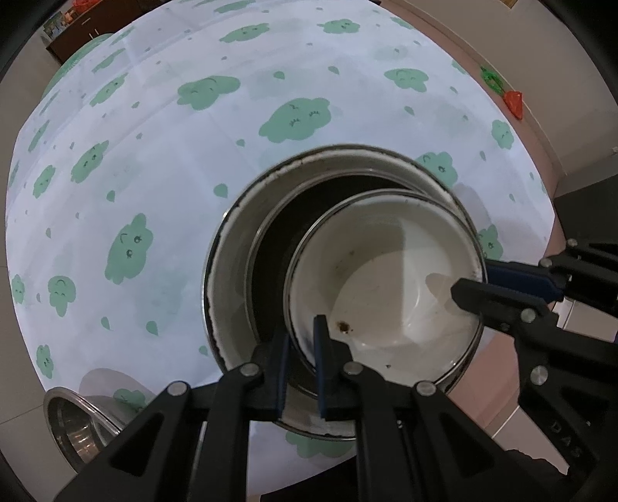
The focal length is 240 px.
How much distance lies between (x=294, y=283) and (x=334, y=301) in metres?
0.05

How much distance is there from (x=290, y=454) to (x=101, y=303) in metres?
0.22

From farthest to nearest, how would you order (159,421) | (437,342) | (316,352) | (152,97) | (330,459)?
(152,97) > (330,459) > (437,342) > (316,352) > (159,421)

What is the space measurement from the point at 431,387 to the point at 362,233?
0.321 feet

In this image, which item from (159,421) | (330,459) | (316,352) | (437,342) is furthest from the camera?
(330,459)

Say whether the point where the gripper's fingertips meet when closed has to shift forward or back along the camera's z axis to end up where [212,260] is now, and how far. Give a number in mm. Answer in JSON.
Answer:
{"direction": "back", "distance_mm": 25}

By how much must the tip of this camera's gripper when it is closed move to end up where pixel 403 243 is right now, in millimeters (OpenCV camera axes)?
(64, -48, 10)

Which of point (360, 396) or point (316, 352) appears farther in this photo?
point (316, 352)

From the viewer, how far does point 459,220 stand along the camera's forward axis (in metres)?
0.10

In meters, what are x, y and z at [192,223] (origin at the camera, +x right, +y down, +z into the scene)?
(-0.086, -0.031, 0.169)

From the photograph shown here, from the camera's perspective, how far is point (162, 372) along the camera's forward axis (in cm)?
15.9

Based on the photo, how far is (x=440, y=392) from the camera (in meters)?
0.06

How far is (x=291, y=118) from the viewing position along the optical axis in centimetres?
17.9

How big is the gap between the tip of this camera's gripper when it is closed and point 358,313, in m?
0.04

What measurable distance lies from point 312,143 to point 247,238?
11.5 cm

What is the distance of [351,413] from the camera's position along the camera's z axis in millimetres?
64

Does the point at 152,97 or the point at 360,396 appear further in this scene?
the point at 152,97

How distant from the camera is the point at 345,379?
0.242 feet

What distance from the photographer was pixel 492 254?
0.592 ft

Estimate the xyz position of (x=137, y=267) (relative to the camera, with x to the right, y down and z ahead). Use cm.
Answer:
(-13.9, 0.3, 16.3)

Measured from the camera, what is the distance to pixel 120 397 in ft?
0.50

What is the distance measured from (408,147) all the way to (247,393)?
223mm

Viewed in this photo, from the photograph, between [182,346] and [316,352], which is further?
[182,346]

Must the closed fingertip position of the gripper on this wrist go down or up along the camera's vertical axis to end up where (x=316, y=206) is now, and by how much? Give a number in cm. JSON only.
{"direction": "up", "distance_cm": 6.5}

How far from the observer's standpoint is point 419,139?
0.18 m

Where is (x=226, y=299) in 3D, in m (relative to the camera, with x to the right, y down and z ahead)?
(-0.037, 0.017, 0.110)

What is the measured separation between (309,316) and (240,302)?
0.04m
